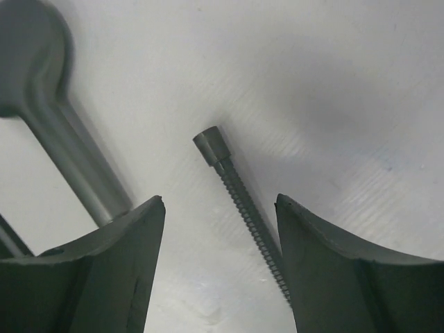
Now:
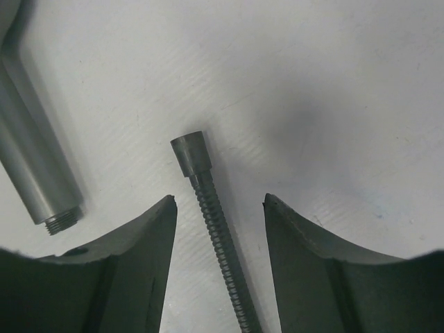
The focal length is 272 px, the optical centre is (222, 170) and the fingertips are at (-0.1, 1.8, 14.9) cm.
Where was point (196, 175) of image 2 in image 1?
[219, 162]
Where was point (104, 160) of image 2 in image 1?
[143, 168]
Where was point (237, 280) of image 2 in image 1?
[273, 253]
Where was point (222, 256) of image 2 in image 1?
[256, 233]
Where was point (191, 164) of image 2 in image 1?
[213, 154]
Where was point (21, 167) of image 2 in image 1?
[81, 183]
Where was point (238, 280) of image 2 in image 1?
[274, 253]
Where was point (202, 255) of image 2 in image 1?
[238, 234]
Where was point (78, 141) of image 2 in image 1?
[120, 156]
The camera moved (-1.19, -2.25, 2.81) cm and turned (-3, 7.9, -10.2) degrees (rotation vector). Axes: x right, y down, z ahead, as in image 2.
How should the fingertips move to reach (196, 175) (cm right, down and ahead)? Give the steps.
Match in image 1: (219, 162)
Lens distortion: small
Without the rotation = (219, 162) rotated by (3, -7.9, 10.2) degrees = (184, 144)
Parallax in y = 144 - 175 = -31 px
Pixels from centre = 144 - 170 = -26 px
Depth = (focal length · move down - pixels from centre · move ahead) / parallax = (272 · (-2.25) - (-26) · 2.81) / (-31) = (-612 - (-73.06)) / (-31) = -538.94 / (-31) = 17.4 cm
Right of the camera = (x - centre x) · depth / focal length = (196 - 222) · 17.4 / 272 = -1.7 cm
Down from the camera = (y - centre y) · depth / focal length = (175 - 170) · 17.4 / 272 = 0.3 cm
Offset = (right, down, depth) - fingertips = (-1.7, 0.3, 17.4) - (-0.1, 1.8, 14.9) = (-1.6, -1.5, 2.5) cm
Between the fingers? no
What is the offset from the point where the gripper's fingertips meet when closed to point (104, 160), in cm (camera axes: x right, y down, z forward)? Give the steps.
Match in image 1: (143, 168)
Lens distortion: small
Without the rotation = (143, 168) rotated by (3, -7.9, 10.2) degrees = (103, 135)
Parallax in y = 135 - 160 = -25 px
Pixels from centre = 135 - 170 = -35 px
Depth = (focal length · move down - pixels from centre · move ahead) / parallax = (272 · (-2.25) - (-35) · 2.81) / (-25) = (-612 - (-98.35)) / (-25) = -513.65 / (-25) = 20.5 cm
Right of the camera = (x - centre x) · depth / focal length = (104 - 222) · 20.5 / 272 = -8.9 cm
Down from the camera = (y - centre y) · depth / focal length = (160 - 170) · 20.5 / 272 = -0.8 cm
Offset = (right, down, depth) - fingertips = (-8.9, -0.8, 20.5) - (-0.1, 1.8, 14.9) = (-8.8, -2.6, 5.6) cm
Between the fingers? no
